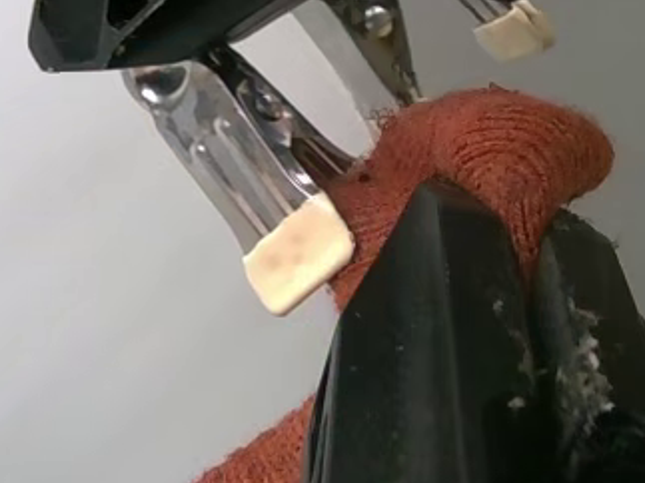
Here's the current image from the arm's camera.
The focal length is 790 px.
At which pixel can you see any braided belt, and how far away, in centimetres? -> I'd need a view that shows the braided belt, and this one doesn't.
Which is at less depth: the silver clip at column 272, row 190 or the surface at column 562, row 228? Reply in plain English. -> Comparing the silver clip at column 272, row 190 and the surface at column 562, row 228, the smaller distance from the camera belongs to the surface at column 562, row 228.
